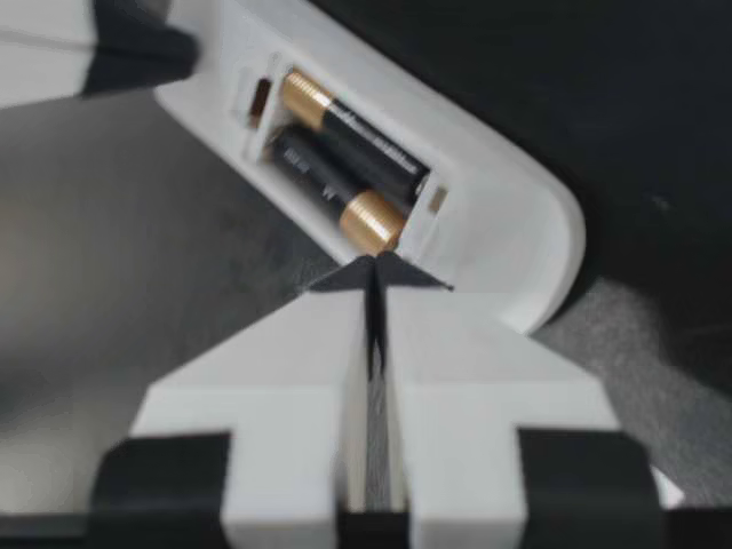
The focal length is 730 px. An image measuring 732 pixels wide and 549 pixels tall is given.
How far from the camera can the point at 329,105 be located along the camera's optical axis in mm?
177

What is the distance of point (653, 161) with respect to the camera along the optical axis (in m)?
0.150

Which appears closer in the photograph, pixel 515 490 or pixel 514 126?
pixel 515 490

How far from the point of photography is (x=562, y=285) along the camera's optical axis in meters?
0.158

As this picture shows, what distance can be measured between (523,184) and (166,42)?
0.100 m

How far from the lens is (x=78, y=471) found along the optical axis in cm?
35.4

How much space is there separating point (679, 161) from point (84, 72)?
0.134m

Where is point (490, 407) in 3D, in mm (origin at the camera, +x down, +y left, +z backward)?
(11, -11, -65)

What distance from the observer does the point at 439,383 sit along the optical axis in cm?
6.9

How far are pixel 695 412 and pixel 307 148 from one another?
11.1 cm

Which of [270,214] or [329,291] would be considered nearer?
[329,291]

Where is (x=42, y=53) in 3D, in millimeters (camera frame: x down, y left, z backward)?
(-52, 71, -162)

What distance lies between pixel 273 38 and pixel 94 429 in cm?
22.7

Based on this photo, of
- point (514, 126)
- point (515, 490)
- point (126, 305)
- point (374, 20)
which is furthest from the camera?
point (126, 305)

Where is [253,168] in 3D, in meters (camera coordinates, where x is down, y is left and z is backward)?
(-0.032, 0.030, -0.197)

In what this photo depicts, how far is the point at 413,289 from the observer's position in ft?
0.328

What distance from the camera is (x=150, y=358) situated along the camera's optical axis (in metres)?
0.296

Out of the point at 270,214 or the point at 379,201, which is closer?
the point at 379,201

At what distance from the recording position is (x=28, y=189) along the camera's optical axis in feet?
1.123

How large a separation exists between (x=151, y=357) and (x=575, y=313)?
187 mm

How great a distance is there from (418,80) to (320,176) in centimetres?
3.5

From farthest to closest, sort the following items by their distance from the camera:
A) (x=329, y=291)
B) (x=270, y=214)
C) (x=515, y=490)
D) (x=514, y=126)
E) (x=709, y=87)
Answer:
(x=270, y=214) > (x=514, y=126) > (x=709, y=87) > (x=329, y=291) > (x=515, y=490)

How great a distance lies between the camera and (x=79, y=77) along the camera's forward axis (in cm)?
17.1
